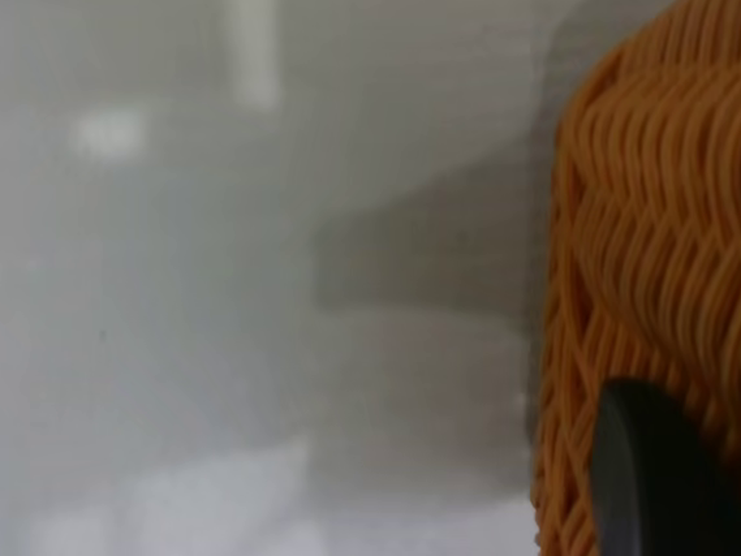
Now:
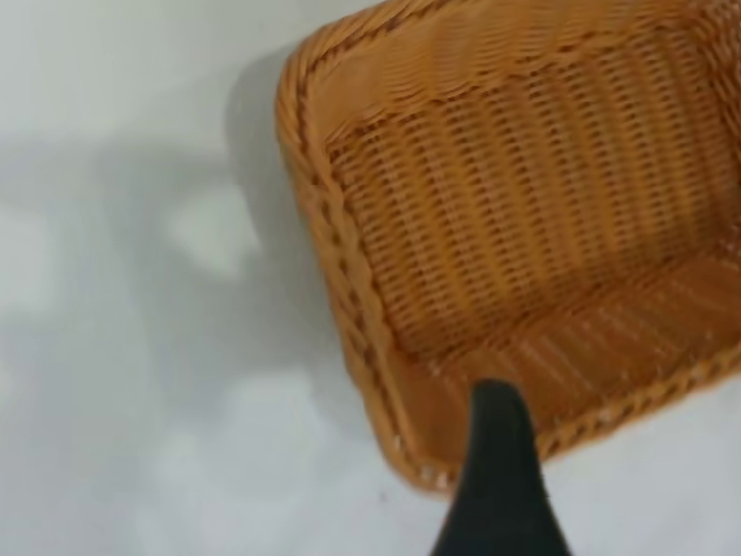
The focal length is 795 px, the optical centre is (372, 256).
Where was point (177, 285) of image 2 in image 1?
[113, 329]
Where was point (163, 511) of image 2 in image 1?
out of view
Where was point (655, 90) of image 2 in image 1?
out of view
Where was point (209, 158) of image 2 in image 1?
[259, 47]
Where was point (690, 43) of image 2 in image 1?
out of view
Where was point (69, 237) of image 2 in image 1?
out of view
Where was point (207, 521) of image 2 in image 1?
out of view
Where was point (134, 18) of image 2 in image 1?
out of view
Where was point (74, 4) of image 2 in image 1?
out of view
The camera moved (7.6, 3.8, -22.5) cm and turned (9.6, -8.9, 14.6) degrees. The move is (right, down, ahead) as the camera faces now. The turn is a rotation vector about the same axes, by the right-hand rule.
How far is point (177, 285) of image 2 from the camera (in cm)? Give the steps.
In image 1: (113, 329)
Lens distortion: small
Corrected for the turn = (113, 329) rotated by (-9.6, 8.9, -14.6) degrees = (280, 509)
Disparity in y = 509 - 285 = 224 px
Pixels from centre = 509 - 256 = 253 px
Depth = (focal length · move down - pixels from centre · move ahead) / disparity = (795 · 3.8 - 253 · (-22.5)) / 224 = (3021 - (-5692.5)) / 224 = 8713.5 / 224 = 38.9 cm
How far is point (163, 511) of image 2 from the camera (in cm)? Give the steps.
In image 1: out of view, so can't triangulate
Depth ≈ 39.2 cm
